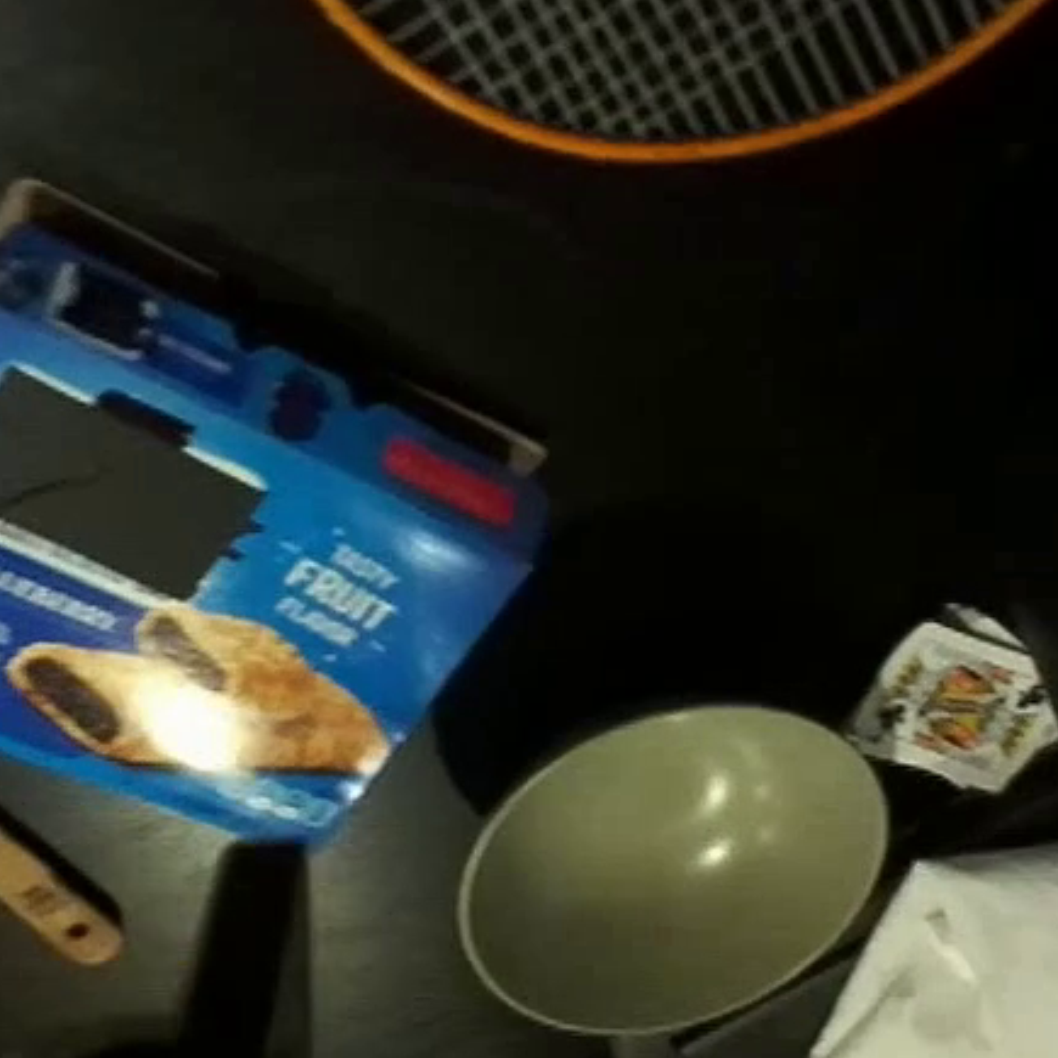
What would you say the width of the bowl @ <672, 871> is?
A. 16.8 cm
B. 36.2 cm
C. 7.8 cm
A
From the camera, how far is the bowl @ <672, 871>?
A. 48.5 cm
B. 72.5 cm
B
